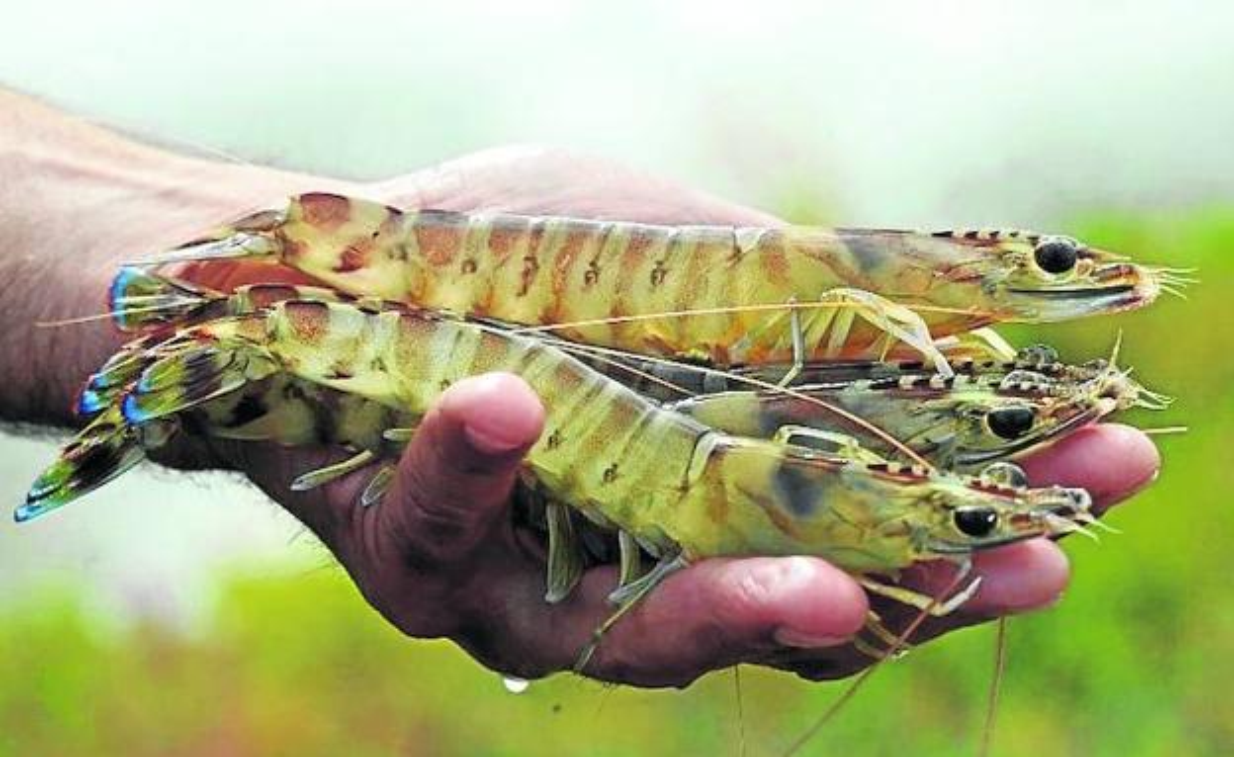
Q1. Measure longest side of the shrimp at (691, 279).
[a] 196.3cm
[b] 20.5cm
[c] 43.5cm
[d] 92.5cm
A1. [b]

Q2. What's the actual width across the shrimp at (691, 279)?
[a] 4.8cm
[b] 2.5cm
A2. [b]

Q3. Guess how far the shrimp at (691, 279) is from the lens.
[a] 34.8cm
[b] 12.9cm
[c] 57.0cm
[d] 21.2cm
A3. [c]

